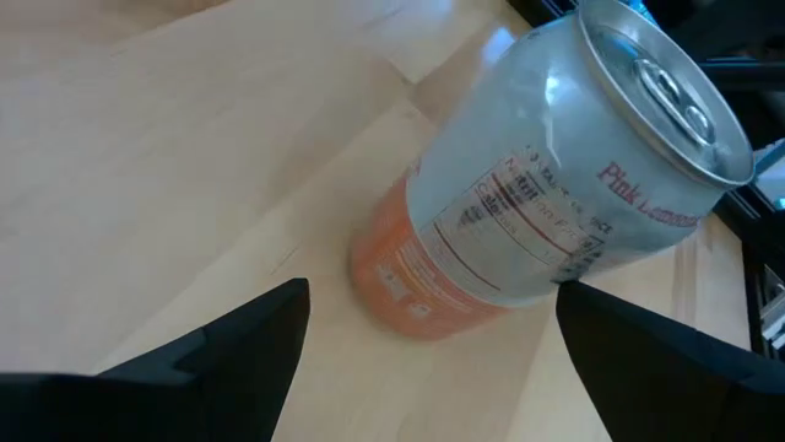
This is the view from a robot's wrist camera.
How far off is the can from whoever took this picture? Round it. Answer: 4 inches
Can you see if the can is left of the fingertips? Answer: no
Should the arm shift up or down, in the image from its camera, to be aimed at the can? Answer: up
